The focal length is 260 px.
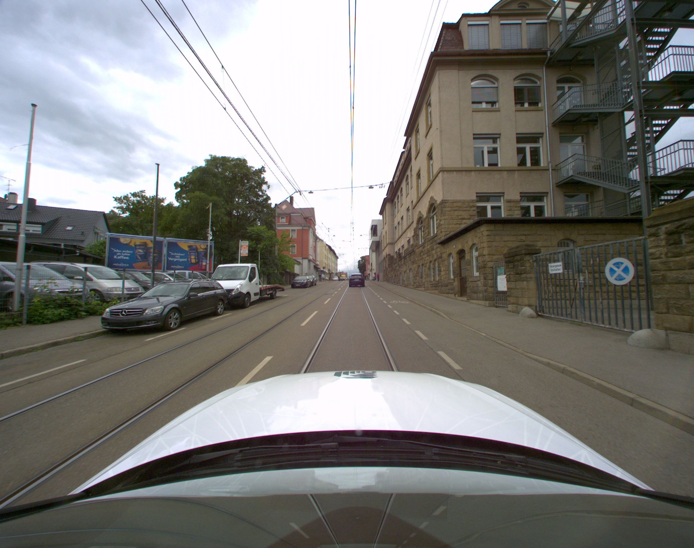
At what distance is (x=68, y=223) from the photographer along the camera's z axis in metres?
30.4

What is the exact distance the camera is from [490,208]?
19921 mm

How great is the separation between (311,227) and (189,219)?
29970mm

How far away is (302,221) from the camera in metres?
52.8

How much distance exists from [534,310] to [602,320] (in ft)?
5.40

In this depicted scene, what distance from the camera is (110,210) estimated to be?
135 feet

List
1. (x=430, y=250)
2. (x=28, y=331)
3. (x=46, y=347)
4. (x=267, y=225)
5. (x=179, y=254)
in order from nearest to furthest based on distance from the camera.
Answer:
1. (x=46, y=347)
2. (x=28, y=331)
3. (x=430, y=250)
4. (x=179, y=254)
5. (x=267, y=225)

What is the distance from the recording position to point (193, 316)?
9.00m

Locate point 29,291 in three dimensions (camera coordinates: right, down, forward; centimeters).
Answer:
(-928, 54, 749)

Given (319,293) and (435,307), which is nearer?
(435,307)

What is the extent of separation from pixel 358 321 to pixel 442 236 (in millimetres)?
10385

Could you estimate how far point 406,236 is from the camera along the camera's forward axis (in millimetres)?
32523

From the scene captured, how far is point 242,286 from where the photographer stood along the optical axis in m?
12.4

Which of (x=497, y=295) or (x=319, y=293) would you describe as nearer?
(x=497, y=295)

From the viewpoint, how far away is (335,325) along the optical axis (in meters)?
7.85

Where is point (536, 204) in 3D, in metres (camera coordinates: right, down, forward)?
(11.86, -4.33, 16.65)

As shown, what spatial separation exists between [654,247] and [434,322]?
5088 mm

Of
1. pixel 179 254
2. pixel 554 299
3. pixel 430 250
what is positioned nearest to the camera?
pixel 554 299

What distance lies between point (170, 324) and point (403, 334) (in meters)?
6.73

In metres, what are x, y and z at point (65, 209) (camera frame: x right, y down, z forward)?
(-35.22, -7.71, 31.99)

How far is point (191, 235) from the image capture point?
2554 cm

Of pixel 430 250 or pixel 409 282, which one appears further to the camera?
pixel 409 282

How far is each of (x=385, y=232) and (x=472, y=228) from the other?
34415 mm
